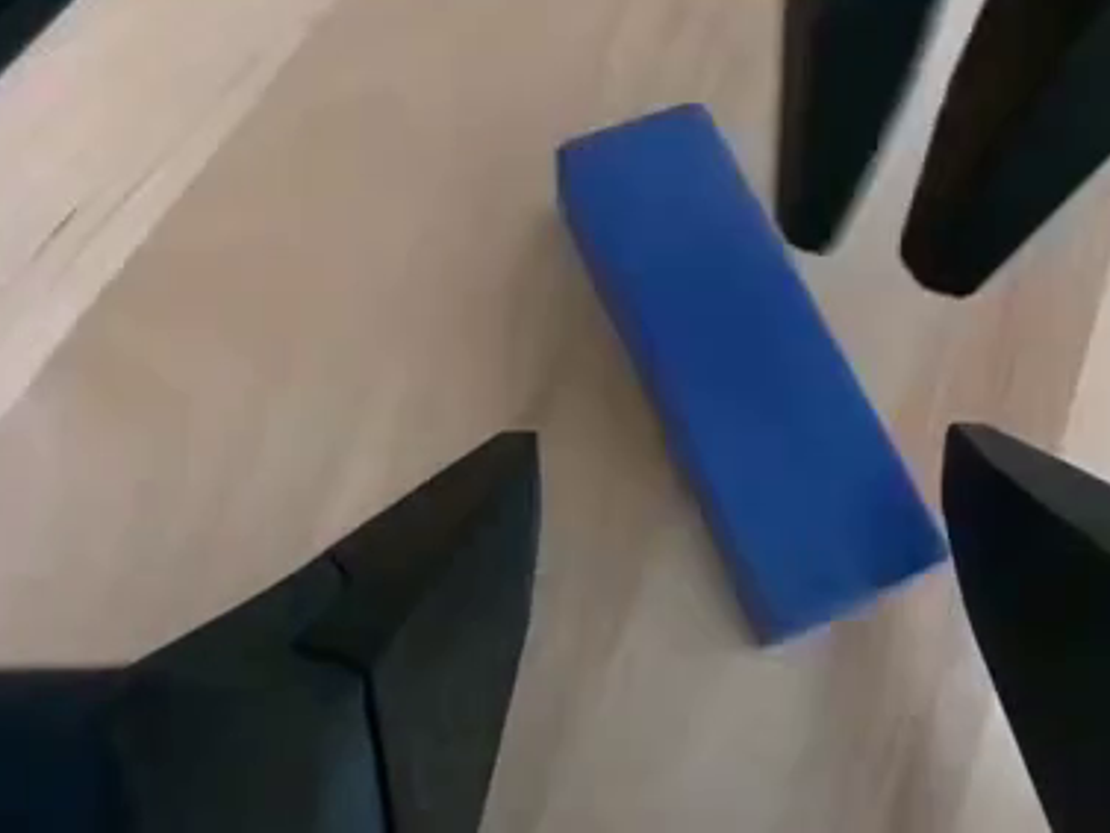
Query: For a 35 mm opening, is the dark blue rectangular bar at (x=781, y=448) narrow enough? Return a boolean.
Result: true
